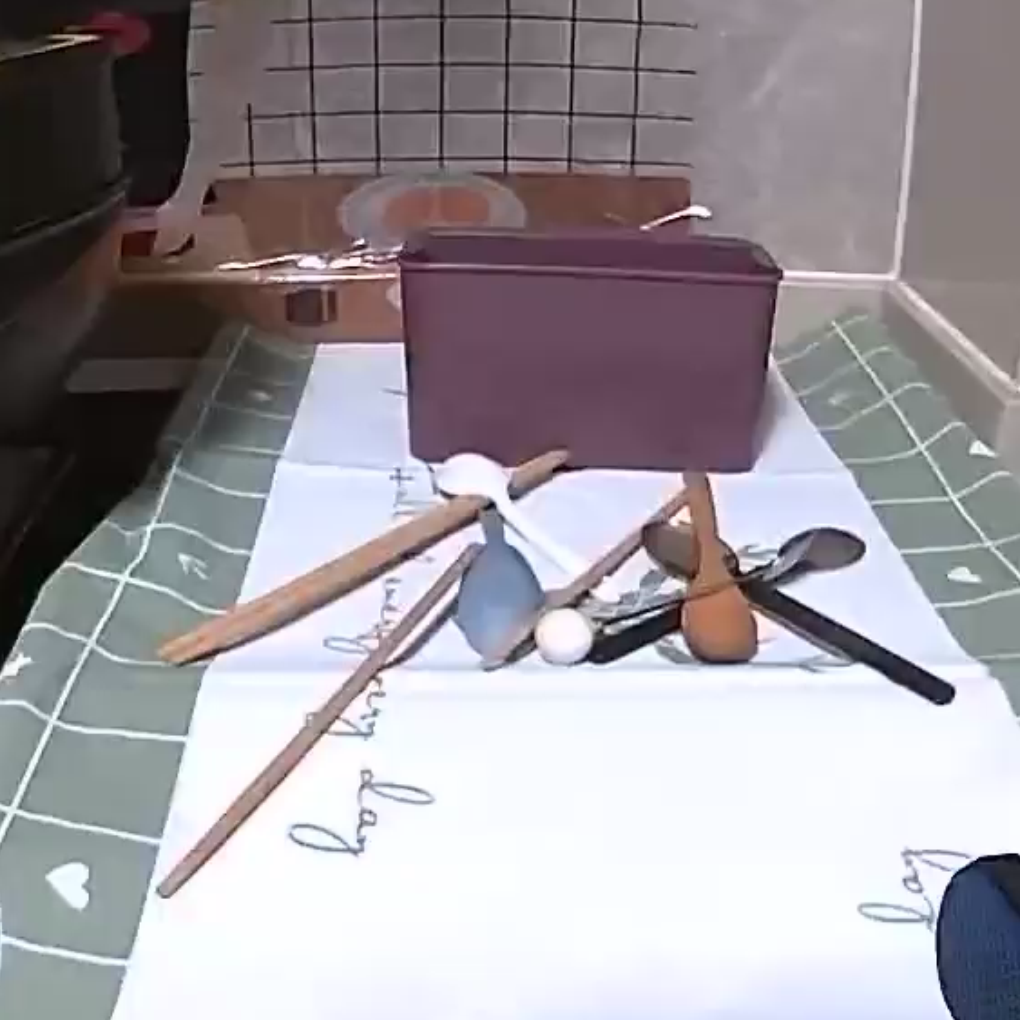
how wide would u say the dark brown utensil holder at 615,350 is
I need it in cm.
about 18.1 cm
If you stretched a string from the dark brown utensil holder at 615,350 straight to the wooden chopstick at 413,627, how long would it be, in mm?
about 193 mm
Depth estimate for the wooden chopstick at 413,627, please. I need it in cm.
about 42.7 cm
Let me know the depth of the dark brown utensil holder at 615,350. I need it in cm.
about 54.3 cm
